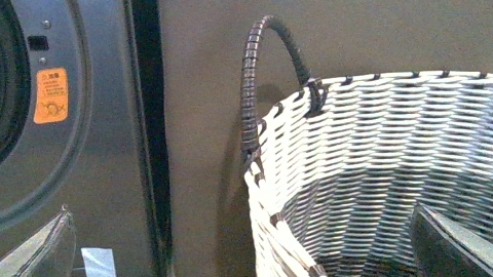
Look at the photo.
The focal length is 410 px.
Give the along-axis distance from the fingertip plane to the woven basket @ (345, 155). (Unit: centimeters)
29.6 centimeters ahead.
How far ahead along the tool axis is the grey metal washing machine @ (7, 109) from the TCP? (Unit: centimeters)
31.7 centimeters along the approach axis.
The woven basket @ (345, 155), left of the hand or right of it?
Right, no doubt.
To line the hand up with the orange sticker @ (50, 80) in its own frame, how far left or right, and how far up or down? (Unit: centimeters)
The alignment correction needed for the orange sticker @ (50, 80) in gripper coordinates is 16.1 centimeters to the left and 9.9 centimeters down.
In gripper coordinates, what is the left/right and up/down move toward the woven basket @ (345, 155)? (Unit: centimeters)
The sideways and vertical offset from the gripper's axis to the woven basket @ (345, 155) is 15.2 centimeters to the right and 18.1 centimeters down.
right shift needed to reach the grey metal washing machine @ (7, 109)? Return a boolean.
false
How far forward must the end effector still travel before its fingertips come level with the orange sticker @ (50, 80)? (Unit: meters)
Estimated 0.311 meters.
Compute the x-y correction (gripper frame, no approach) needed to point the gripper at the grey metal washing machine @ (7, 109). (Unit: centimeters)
It's 21.7 centimeters to the left and 13.6 centimeters down.
